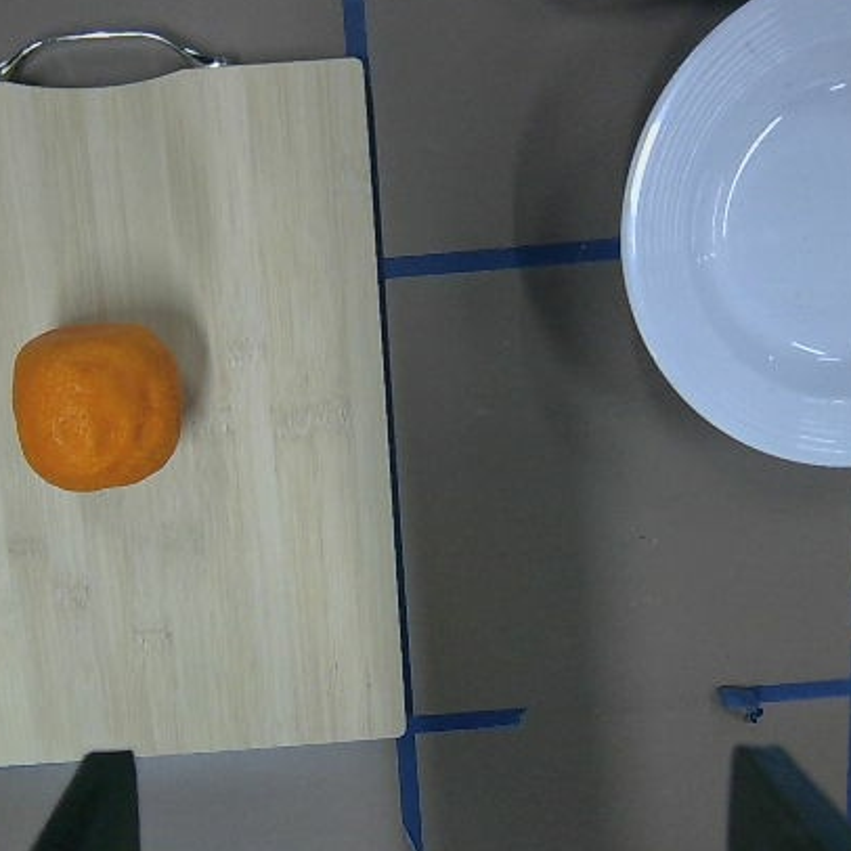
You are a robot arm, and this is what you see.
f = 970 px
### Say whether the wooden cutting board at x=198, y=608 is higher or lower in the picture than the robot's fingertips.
higher

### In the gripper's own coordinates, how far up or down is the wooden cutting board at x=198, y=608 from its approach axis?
down 7.1 cm

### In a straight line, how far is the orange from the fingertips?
27.3 cm

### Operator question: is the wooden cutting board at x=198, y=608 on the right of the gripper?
no

